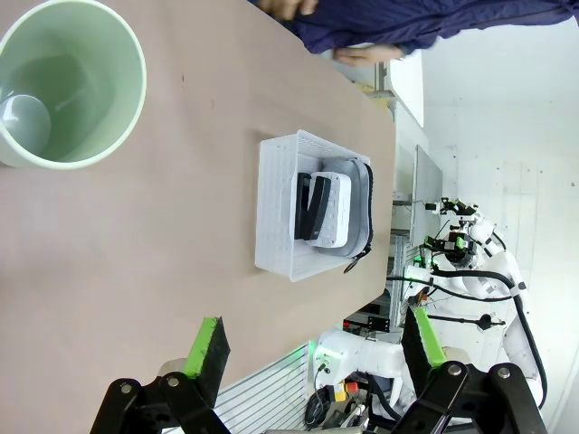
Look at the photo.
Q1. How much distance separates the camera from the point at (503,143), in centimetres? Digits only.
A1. 285

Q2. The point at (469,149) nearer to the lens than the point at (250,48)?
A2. Nope

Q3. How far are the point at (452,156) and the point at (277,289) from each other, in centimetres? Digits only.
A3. 328

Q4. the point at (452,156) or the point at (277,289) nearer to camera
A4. point at (277,289)

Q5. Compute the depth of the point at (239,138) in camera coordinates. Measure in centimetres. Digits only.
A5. 45

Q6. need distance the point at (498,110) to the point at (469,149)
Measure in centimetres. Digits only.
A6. 55

